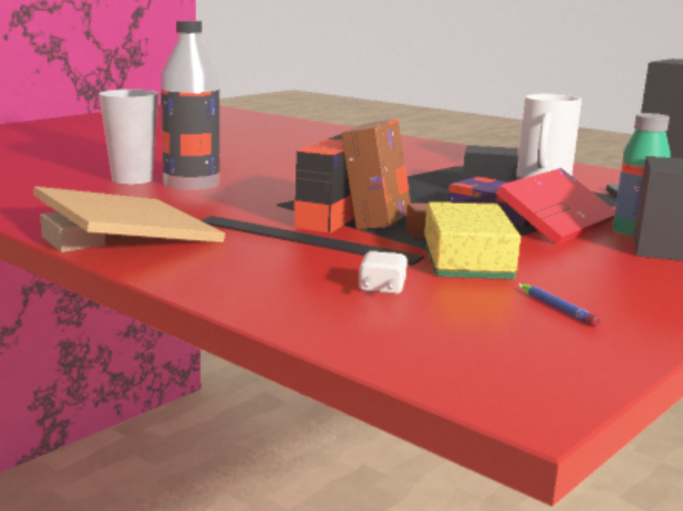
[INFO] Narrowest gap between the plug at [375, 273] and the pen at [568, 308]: 92 millimeters
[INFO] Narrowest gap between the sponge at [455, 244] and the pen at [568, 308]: 22 millimeters
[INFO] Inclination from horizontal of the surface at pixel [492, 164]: 90°
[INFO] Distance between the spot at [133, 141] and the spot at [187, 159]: 71 millimeters
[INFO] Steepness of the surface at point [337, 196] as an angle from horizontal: 90°
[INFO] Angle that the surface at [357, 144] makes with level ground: 90°
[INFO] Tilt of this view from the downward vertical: 72°
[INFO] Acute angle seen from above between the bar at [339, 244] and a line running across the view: 28°
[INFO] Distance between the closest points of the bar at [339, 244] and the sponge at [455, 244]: 5 millimeters
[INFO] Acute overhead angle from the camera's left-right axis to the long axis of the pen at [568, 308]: 62°
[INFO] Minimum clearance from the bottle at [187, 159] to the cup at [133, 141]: 6 millimeters
